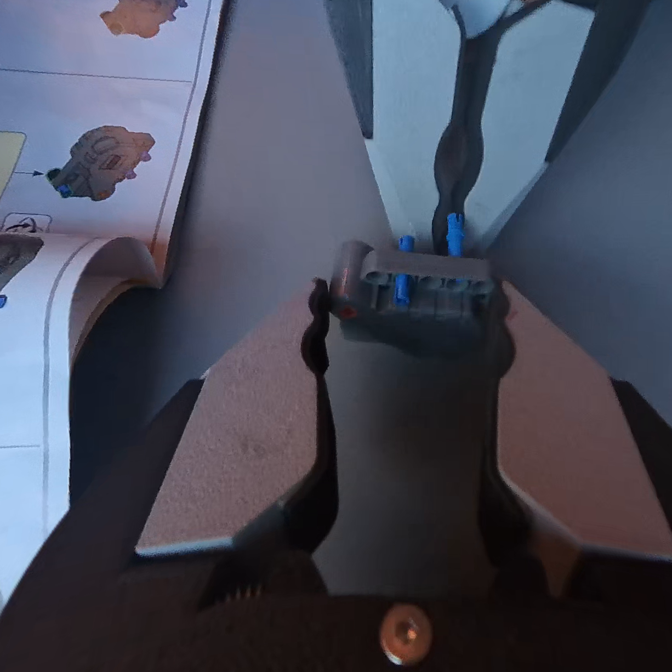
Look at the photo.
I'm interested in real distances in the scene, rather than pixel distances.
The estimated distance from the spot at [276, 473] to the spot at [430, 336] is 8.3 cm.
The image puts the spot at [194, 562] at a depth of 6.6 cm.
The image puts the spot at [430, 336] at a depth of 14.4 cm.
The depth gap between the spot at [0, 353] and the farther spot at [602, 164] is 5.5 cm.
